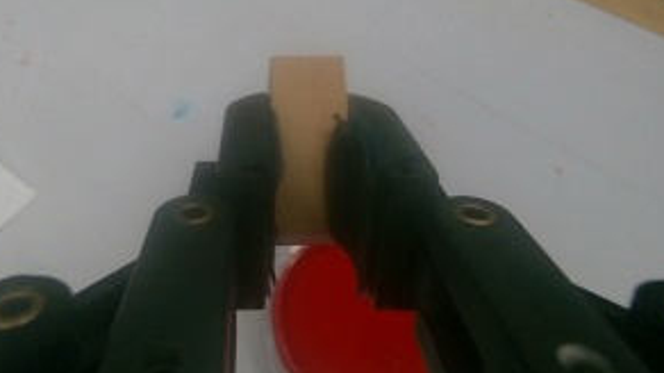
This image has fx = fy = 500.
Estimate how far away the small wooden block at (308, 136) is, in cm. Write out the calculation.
Actual size ≈ 3.7 cm
Edge pixels: (308, 57), (308, 242)
Size in the image = 242 - 57 = 185 px
Distance = focal length * actual size / size in the image = 500 * 3.7 / 185 = 10.0 cm
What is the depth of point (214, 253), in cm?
6.4
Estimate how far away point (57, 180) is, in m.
0.23
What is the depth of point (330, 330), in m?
0.19
